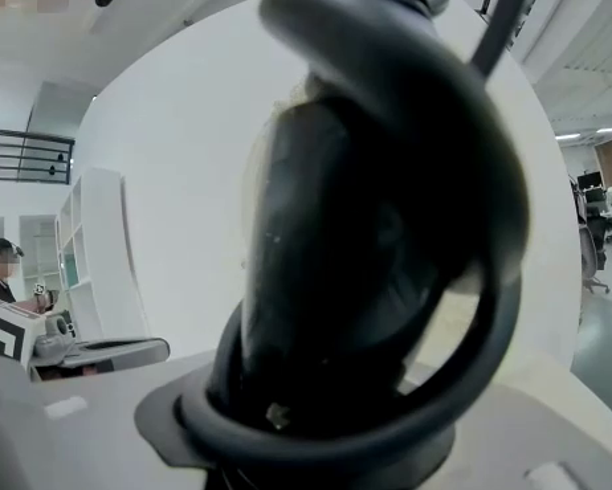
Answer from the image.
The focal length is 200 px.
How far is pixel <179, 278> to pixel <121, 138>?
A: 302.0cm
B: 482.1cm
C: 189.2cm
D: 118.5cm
D
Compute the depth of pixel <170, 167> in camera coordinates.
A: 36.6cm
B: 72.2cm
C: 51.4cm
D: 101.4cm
B
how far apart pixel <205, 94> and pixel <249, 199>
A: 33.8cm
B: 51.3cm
B
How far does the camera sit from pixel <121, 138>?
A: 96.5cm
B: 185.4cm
A
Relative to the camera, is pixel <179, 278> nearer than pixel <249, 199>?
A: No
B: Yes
A
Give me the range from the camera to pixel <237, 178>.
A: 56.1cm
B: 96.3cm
A
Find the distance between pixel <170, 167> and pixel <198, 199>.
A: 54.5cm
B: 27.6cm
B
